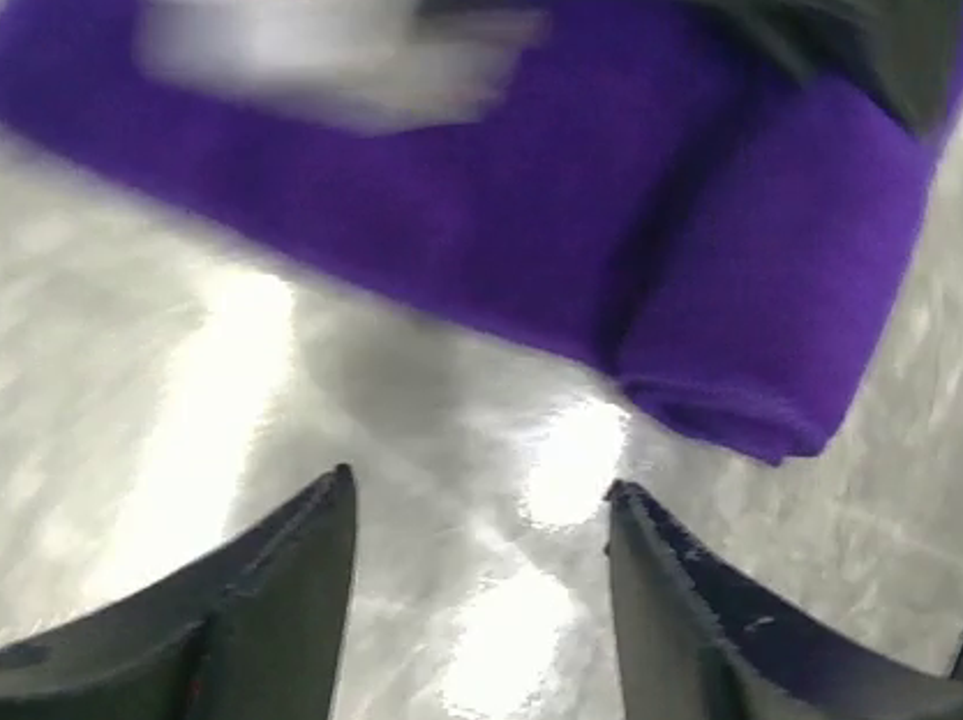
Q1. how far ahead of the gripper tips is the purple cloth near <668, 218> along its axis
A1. ~10.6 cm

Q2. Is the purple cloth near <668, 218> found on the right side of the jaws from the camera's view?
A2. yes

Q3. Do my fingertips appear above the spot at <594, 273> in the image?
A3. no

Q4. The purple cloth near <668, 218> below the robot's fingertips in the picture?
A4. no

